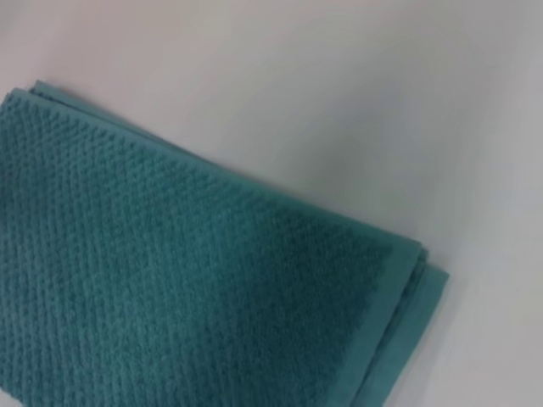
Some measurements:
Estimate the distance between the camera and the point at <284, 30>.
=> Approximately 338 millimeters.
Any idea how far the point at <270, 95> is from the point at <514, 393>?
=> Just about 223 millimeters.
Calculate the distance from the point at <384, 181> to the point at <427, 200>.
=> Just about 27 millimeters.
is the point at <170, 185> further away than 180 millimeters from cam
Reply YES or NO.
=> YES.
